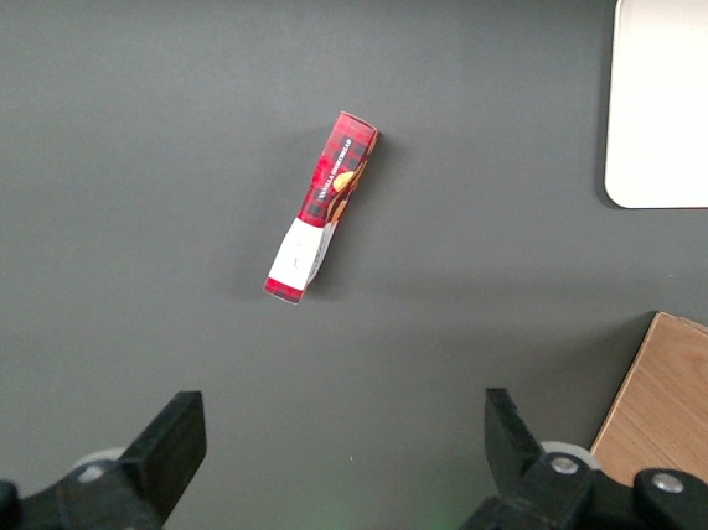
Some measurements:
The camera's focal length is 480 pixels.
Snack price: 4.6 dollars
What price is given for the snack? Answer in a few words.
4.6 dollars
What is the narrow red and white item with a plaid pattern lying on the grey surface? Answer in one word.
Box
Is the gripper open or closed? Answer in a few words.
It is open
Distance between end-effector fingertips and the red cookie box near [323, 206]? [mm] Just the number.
353
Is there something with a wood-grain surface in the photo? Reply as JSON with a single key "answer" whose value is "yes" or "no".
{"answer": "yes"}
